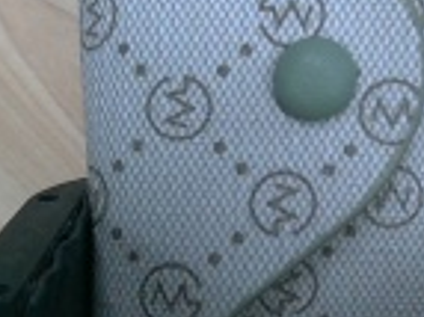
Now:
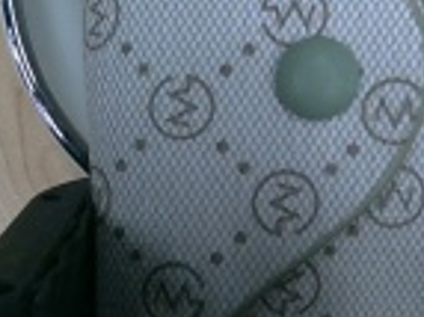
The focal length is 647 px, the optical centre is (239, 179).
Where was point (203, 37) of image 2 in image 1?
moved
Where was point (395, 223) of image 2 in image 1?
moved
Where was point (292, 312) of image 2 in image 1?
moved
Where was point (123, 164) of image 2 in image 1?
moved
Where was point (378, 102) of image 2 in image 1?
moved
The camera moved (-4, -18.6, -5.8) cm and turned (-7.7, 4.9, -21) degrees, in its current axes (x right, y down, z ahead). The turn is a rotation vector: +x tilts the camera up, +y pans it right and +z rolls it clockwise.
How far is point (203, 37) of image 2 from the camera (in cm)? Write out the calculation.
Same point in image 1: it moved, so can't triangulate
Depth: about 8.0 cm
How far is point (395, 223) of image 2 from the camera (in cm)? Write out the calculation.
Same point in image 1: it moved, so can't triangulate
Depth: about 8.4 cm
